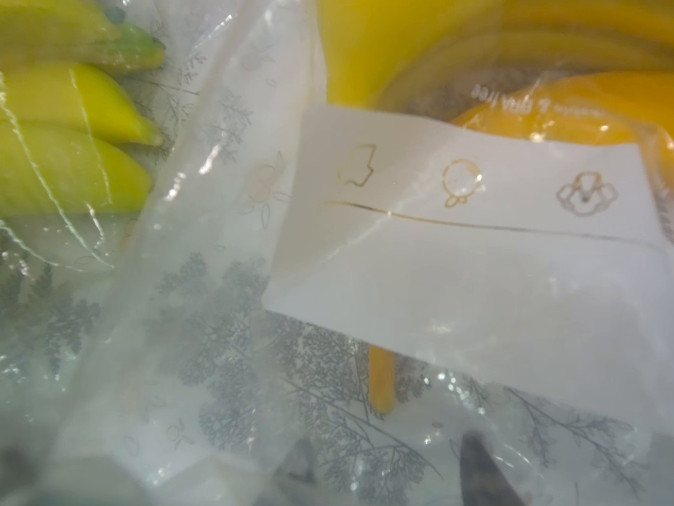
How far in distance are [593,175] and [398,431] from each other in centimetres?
10.2

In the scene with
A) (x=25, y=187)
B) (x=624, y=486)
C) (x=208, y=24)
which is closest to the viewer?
(x=624, y=486)

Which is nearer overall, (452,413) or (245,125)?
(452,413)

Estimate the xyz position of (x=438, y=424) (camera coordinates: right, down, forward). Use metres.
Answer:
(0.038, 0.060, 0.116)

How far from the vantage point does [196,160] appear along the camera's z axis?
0.16 metres

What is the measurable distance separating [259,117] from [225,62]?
32 millimetres

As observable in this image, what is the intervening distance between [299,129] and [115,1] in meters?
0.12

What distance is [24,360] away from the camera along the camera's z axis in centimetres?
16.0

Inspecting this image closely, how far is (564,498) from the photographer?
0.10m

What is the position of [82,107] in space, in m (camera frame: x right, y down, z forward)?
(-0.100, -0.053, 0.149)

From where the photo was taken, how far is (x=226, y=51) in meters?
0.17

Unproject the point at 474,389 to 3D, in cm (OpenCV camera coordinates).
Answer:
(5.2, 4.8, 11.5)

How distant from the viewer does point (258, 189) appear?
0.15 metres

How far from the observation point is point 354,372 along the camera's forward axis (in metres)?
0.13

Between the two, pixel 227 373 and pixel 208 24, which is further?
pixel 208 24

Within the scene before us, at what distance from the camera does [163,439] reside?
0.14m

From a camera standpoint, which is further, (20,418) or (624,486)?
(20,418)

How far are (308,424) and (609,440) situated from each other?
0.11 meters

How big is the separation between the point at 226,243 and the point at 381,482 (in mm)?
110

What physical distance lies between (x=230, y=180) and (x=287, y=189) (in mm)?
27

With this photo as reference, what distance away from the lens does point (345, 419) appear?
0.407 ft

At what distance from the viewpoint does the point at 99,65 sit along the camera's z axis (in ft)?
0.51

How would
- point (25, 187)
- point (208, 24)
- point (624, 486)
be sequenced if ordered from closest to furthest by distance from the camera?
point (624, 486) < point (25, 187) < point (208, 24)
